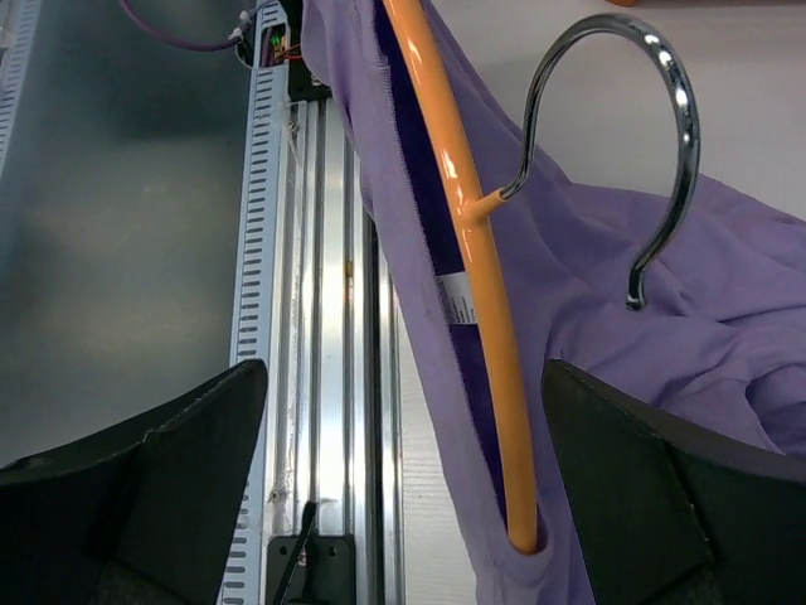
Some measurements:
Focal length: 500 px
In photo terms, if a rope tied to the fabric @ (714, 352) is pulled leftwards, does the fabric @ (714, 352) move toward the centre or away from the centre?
Toward the centre
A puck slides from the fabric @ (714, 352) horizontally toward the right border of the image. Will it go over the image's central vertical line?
No
